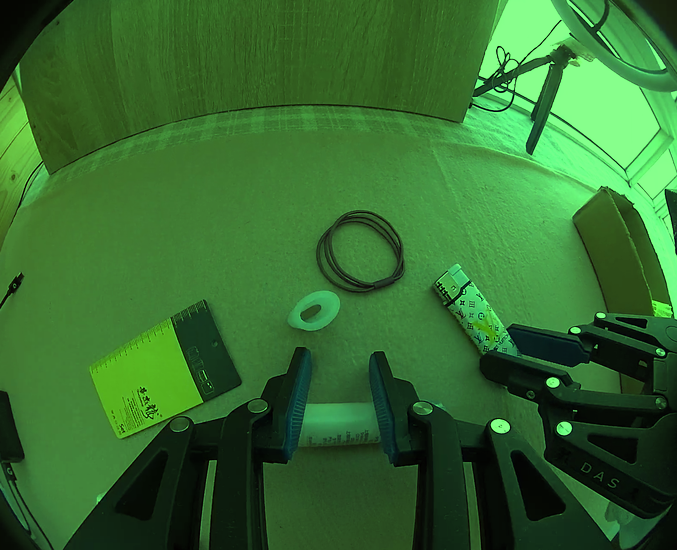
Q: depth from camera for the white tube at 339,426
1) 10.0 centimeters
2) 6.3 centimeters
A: 1)
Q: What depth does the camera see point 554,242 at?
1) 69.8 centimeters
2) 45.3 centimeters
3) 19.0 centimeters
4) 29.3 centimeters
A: 3)
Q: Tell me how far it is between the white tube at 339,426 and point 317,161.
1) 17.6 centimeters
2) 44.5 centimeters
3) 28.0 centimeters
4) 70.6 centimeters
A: 1)
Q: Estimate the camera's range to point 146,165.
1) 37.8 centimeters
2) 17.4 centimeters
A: 2)
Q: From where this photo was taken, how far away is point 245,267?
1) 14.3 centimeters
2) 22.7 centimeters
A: 1)
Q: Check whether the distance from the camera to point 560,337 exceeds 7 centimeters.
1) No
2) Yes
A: 2)
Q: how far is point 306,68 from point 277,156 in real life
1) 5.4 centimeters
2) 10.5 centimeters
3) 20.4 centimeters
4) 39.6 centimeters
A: 2)
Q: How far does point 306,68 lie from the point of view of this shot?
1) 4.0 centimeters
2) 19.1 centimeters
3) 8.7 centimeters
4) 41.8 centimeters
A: 2)
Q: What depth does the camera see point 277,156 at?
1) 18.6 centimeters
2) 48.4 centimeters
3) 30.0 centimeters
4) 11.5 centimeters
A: 1)
